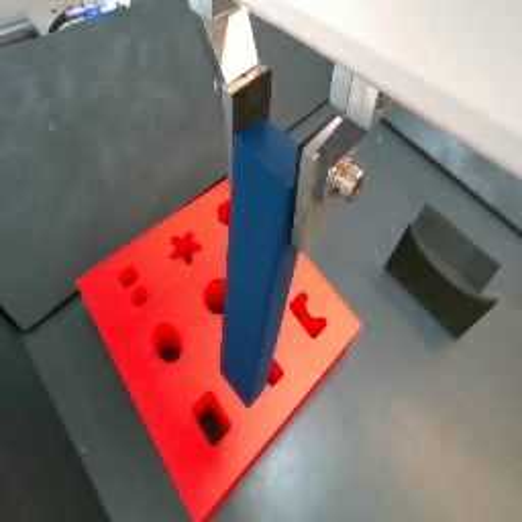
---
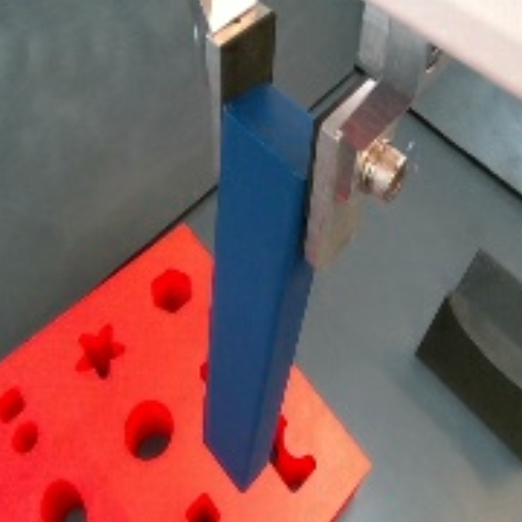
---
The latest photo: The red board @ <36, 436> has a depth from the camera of 337 mm.
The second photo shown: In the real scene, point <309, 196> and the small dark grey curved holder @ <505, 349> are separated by 397 mm, point to point.
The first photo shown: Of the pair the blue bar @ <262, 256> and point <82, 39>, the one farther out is point <82, 39>.
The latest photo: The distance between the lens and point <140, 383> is 345 mm.
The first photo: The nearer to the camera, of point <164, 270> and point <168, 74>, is point <164, 270>.
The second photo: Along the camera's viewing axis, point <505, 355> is 442 mm out.
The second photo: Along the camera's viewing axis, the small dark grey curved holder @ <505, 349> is 445 mm out.
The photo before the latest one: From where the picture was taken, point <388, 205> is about 530 mm away.
